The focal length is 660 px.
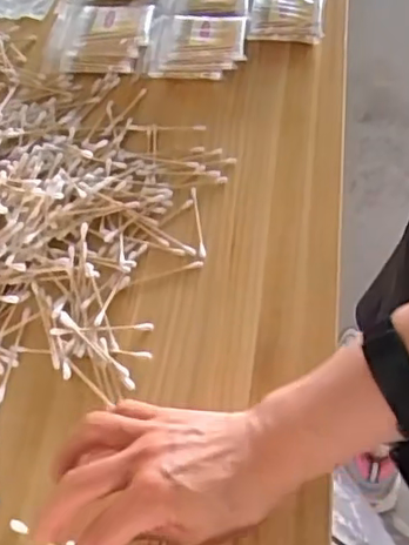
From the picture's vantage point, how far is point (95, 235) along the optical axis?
0.56 m

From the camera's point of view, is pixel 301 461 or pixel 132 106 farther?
pixel 132 106

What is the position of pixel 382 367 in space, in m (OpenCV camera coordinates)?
(0.099, 0.052, 0.371)

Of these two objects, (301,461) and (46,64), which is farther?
(46,64)

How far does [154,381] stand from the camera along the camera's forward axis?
0.50m

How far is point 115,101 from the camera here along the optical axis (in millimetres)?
651

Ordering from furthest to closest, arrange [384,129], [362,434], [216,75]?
[384,129]
[216,75]
[362,434]

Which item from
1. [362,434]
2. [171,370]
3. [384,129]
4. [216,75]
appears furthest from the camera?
[384,129]

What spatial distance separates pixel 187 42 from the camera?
618 millimetres

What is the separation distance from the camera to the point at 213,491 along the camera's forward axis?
0.39 meters

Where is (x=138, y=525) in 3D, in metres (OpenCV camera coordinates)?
(-0.035, 0.135, 0.391)

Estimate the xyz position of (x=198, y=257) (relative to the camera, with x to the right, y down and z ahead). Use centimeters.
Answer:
(-0.5, -1.3, 55.1)

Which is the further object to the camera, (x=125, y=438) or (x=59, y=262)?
(x=59, y=262)

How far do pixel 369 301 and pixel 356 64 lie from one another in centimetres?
59.3

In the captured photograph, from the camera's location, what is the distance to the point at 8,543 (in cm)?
45.5

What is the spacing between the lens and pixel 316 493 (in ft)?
1.43

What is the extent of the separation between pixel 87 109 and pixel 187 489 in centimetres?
38.9

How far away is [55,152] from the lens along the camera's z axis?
0.59 m

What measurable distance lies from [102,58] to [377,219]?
0.65 m

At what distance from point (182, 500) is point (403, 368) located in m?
0.14

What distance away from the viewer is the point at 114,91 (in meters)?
0.66

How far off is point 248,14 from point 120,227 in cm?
25.6

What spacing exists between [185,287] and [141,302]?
0.04 meters
